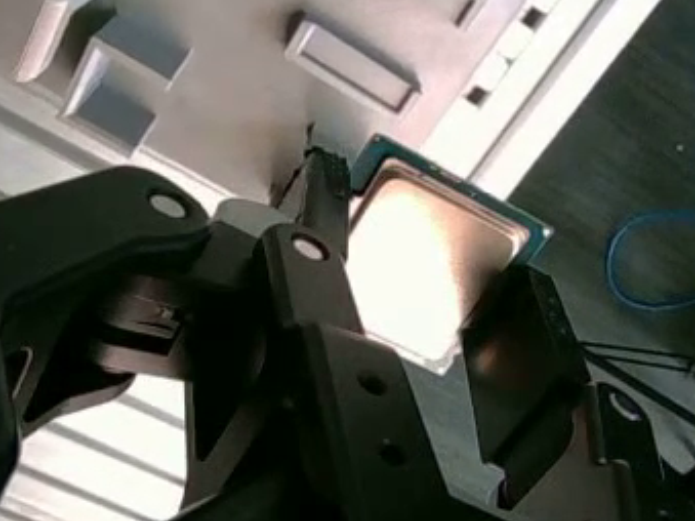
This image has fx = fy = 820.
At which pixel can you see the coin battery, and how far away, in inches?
I can't find the coin battery in this picture.
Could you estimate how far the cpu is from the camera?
Estimated at 5.9 inches.
